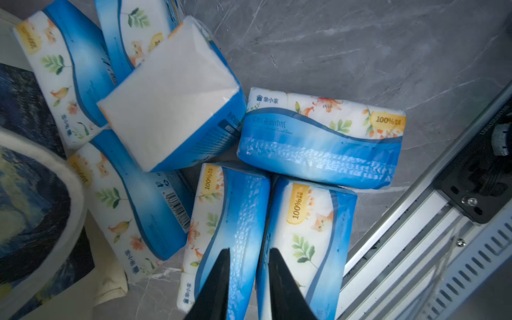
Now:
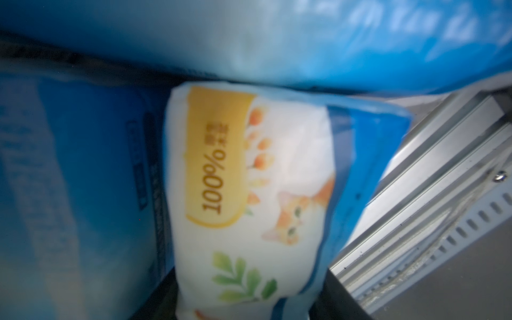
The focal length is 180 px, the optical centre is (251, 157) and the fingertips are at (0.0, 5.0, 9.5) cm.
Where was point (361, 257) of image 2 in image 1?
[376, 302]
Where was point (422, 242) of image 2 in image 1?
[421, 294]
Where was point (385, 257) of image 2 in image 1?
[396, 305]
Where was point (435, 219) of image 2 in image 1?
[426, 273]
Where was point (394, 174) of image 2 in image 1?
[388, 234]
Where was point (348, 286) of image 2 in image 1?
out of view
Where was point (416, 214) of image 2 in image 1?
[411, 267]
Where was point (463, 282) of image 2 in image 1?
out of view
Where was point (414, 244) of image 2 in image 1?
[416, 295]
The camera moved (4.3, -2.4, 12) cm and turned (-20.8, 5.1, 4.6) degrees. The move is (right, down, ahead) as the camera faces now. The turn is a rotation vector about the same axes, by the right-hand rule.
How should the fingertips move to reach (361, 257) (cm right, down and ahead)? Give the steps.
Same point in image 1: (376, 302)
Lens distortion: small
Without the rotation = (376, 302) rotated by (20.8, -5.1, -4.6) degrees = (342, 204)
Disparity in y = 204 − 257 = -53 px
Pixels from centre = 204 − 157 = 47 px
Depth = (focal length × move down − pixels from centre × move ahead) ÷ disparity = (180 × (-2.4) − 47 × 12) ÷ (-53) = (-432 − 564) ÷ (-53) = -996 ÷ (-53) = 18.8 cm
Right of the camera ≈ 11.6 cm
Down from the camera ≈ 9.9 cm
From the fingertips = (right, down, depth) − fingertips = (11.6, 9.9, 18.8) − (0.0, 5.0, 9.5) = (11.6, 4.9, 9.3) cm
Is that point where the fingertips would close? no
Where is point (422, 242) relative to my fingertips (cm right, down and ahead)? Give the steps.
Same point in image 1: (421, 294)
Lens distortion: small, but non-square pixels can throw off triangulation
Estimated depth ≈ 17.2 cm
Right of the camera ≈ 16.4 cm
Down from the camera ≈ 7.7 cm
From the fingertips = (right, down, depth) − fingertips = (16.4, 7.7, 17.2) − (0.0, 5.0, 9.5) = (16.4, 2.7, 7.7) cm
Is that point where the fingertips would close? no
